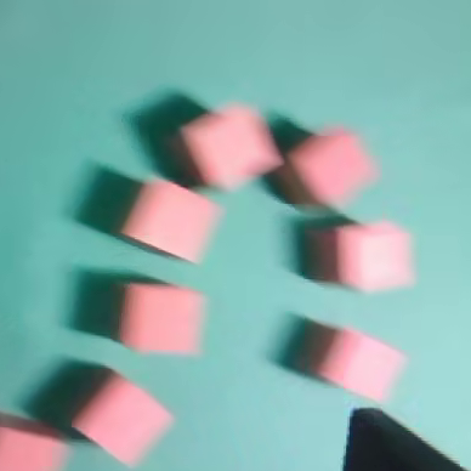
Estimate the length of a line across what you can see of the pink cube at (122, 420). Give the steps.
Real size ≈ 3.1 cm
Edge pixels: (102, 446), (146, 393)
Size in pixels = √((146 - 102)² + (446 - 393)²) = 69 px
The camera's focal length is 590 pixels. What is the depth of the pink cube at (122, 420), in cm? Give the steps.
Distance from the camera = focal length × real size / size in pixels = 590 × 3.1 / 69 = 26.5 cm
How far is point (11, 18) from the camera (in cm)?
27.1
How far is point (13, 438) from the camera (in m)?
0.257
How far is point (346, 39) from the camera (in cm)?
32.3
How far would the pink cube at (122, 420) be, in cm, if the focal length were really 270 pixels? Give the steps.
Distance from the camera = focal length × real size / size in pixels = 270 × 3.1 / 69 = 12.1 cm
